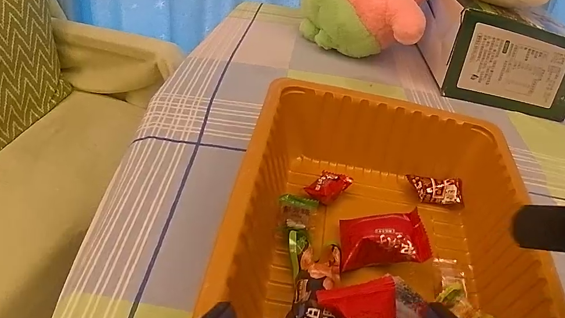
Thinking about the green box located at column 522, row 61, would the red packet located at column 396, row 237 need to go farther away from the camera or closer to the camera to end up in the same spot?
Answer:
Farther.
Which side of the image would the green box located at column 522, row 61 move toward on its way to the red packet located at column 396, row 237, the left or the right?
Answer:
Left.
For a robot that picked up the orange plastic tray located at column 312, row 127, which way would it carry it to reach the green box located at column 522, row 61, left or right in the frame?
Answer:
Right.
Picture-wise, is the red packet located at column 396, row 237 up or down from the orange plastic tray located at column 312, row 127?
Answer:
Down.
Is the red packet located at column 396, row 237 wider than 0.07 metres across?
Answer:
No.
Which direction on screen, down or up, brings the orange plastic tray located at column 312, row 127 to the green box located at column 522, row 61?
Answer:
Up.
